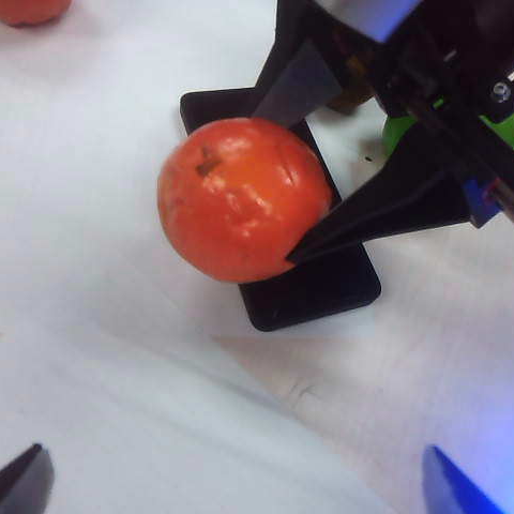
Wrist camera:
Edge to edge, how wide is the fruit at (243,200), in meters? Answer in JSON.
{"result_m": 0.066}
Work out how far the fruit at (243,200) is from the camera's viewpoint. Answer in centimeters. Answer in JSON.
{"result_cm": 19.2}
